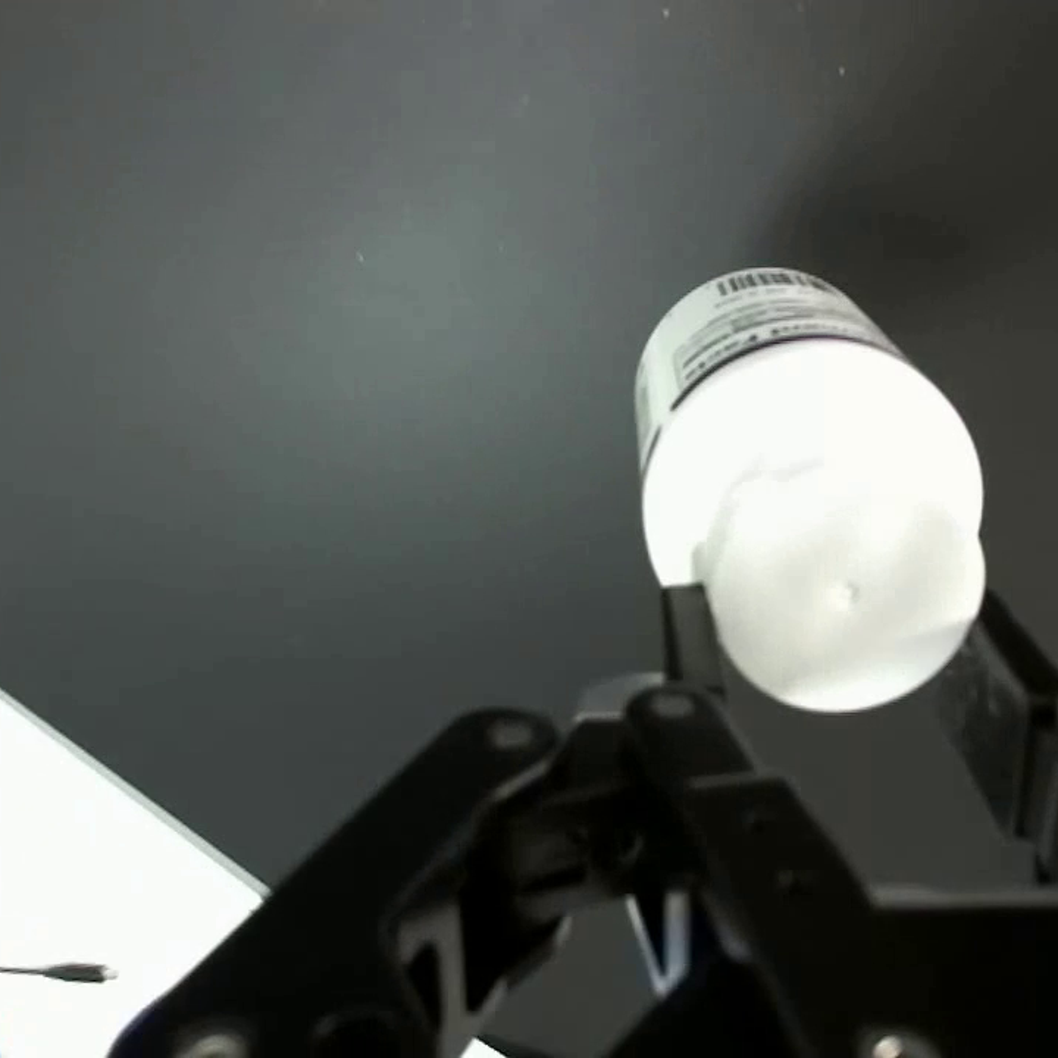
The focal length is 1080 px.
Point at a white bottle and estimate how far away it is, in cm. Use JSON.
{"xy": [808, 450], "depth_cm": 16.4}
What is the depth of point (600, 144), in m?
0.316
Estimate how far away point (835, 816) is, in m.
0.420
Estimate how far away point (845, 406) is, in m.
0.164
